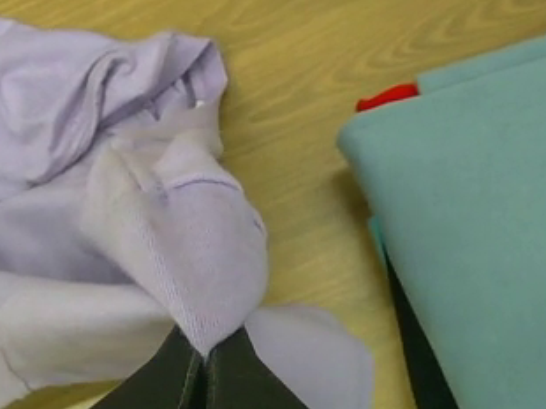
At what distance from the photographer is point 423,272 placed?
0.32 meters

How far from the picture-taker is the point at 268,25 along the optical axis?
1.451 ft

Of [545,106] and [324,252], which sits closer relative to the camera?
[545,106]

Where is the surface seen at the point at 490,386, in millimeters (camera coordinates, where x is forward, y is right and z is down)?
(299, 93, 78)

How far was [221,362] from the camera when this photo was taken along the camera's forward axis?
107 mm

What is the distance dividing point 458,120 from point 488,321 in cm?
9.5

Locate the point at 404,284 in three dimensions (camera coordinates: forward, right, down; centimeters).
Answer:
(32.5, 6.1, 3.8)

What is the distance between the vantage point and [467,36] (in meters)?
0.43

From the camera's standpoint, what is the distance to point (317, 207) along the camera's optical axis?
1.370ft

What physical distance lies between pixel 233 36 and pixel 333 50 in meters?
0.06

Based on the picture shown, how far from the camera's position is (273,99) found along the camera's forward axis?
1.420 feet

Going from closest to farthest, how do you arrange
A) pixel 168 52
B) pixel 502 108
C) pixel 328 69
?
1. pixel 502 108
2. pixel 168 52
3. pixel 328 69

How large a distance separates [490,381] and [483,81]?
0.463 ft

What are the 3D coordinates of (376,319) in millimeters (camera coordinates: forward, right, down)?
(402, 59, 67)

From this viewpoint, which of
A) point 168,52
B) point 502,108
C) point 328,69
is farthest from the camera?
point 328,69

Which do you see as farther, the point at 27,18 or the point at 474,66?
the point at 27,18

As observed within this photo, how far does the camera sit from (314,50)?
0.44 m

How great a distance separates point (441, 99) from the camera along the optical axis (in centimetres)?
33.8

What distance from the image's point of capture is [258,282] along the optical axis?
13.4 cm

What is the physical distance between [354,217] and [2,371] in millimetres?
222

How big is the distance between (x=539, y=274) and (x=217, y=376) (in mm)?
243

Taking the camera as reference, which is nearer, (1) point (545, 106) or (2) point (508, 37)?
(1) point (545, 106)

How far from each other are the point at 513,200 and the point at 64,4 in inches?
12.39
